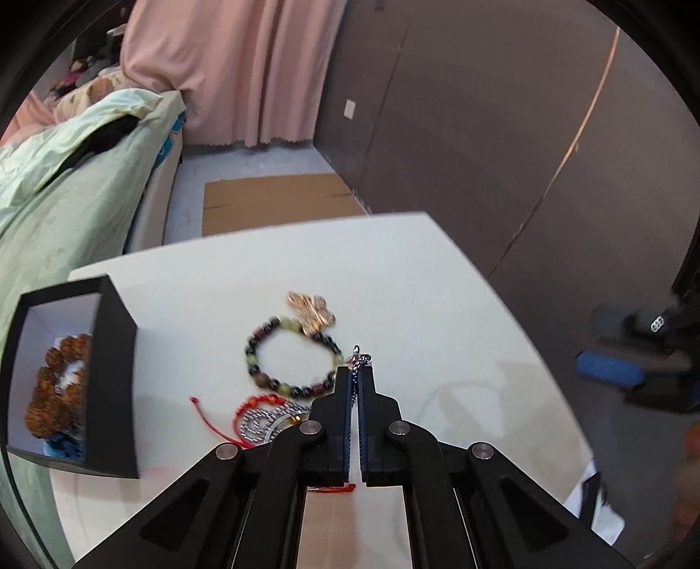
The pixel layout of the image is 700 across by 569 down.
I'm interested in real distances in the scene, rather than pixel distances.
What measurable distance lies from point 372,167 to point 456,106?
48.8cm

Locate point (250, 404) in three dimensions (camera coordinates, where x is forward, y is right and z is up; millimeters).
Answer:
(150, -62, -62)

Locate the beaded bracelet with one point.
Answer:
[291, 356]

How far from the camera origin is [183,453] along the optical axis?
0.393 feet

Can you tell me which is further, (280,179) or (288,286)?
(280,179)

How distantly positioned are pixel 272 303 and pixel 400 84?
0.968 m

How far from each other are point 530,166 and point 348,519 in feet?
2.222

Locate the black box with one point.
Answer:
(111,385)

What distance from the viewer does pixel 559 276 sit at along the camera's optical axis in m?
0.455

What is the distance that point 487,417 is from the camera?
17.7 cm

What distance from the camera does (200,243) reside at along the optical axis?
22.4 cm

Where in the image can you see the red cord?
(207, 422)

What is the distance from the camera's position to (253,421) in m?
0.145

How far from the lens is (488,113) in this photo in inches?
19.35

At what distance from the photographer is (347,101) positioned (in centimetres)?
104.0

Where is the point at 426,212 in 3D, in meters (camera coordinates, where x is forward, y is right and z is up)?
(0.800, 0.236, 0.293)

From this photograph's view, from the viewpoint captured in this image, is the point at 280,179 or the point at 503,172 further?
the point at 280,179

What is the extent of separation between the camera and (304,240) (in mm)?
254

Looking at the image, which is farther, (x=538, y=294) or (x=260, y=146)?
(x=260, y=146)

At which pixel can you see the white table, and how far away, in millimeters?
(437,284), 254 millimeters

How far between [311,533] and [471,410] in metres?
0.141
